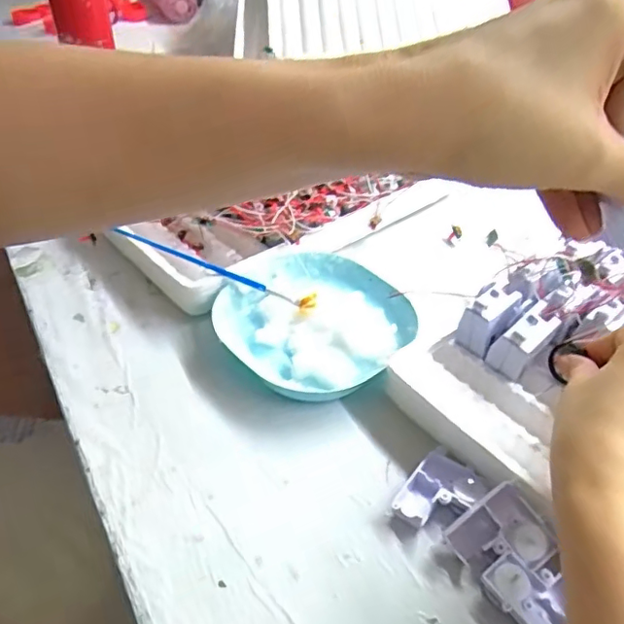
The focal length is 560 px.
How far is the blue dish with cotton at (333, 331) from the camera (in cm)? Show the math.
Edges: (254, 259), (373, 378)
Actual size ≈ 12.4 cm
Apparent size = √((373 - 254)² + (378 - 259)²) = 168 px
Distance from the camera = focal length · actual size / apparent size = 560 · 12.4 / 168 = 41.3 cm
